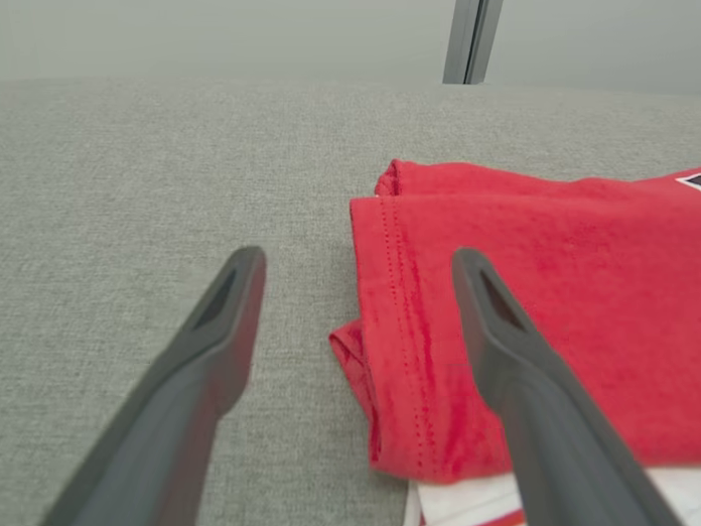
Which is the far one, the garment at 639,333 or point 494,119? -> Point 494,119.
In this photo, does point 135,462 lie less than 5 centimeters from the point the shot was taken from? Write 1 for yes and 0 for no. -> 0
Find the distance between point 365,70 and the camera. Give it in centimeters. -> 67.6 centimeters.
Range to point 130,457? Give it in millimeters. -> 67 millimeters.
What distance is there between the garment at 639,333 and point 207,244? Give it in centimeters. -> 17.4 centimeters.
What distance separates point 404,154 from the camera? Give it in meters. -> 0.286 meters.
